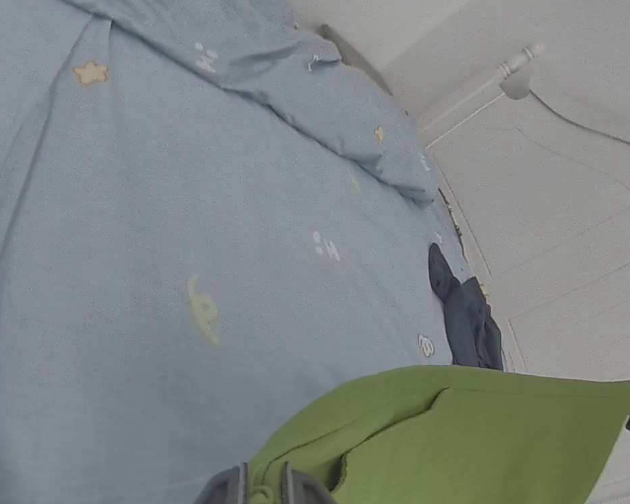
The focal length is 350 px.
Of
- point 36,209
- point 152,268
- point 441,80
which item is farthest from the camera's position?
point 441,80

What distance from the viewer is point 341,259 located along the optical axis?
42.7cm

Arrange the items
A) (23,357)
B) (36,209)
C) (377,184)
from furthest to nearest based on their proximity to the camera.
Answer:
(377,184) > (36,209) > (23,357)

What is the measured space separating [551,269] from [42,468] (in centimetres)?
110.0

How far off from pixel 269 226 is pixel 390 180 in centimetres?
44.7

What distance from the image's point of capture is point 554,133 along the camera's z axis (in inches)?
37.89

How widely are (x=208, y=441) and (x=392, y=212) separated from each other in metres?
0.568

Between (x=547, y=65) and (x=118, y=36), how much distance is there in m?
1.281

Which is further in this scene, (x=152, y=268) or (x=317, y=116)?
(x=317, y=116)

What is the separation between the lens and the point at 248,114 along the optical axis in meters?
0.437

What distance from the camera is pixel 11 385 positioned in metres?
0.120

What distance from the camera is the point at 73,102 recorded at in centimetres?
23.2

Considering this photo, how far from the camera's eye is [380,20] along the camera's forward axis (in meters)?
1.427

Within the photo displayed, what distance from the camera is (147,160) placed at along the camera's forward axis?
0.265 meters

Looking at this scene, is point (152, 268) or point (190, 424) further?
point (152, 268)

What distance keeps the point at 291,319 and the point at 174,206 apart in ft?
0.454

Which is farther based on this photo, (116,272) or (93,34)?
(93,34)

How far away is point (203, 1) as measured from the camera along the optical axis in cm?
39.7

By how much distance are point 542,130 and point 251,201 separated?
3.488ft

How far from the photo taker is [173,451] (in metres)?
0.168

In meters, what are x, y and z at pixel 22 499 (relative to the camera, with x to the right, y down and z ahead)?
(-0.128, 0.109, 0.098)

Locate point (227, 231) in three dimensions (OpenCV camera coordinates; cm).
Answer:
(-7.5, -1.9, 29.6)

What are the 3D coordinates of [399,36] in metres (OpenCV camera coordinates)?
(0.410, -1.002, 1.512)
